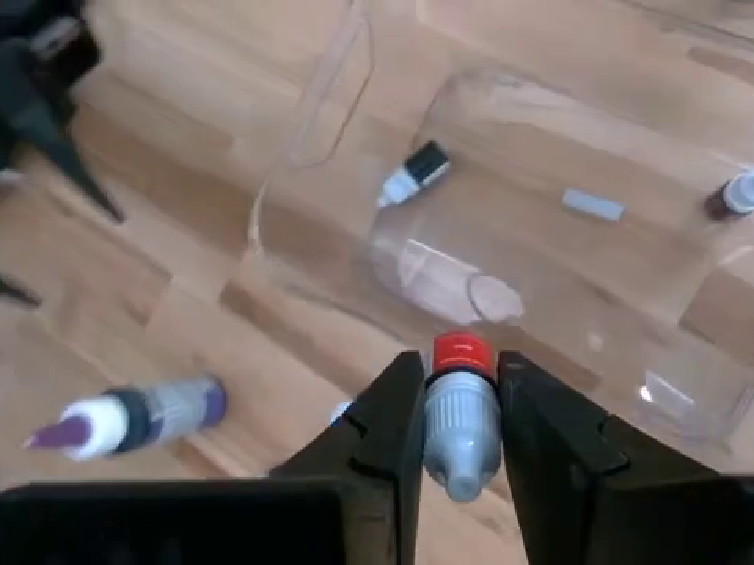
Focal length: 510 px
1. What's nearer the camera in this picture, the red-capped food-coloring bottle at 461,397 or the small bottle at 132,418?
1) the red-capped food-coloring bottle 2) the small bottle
1)
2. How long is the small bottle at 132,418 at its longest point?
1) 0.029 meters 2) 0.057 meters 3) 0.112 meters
3)
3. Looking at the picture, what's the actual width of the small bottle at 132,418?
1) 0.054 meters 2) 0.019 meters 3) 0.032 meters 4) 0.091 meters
3)
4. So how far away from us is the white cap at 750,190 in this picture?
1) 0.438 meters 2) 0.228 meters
2)
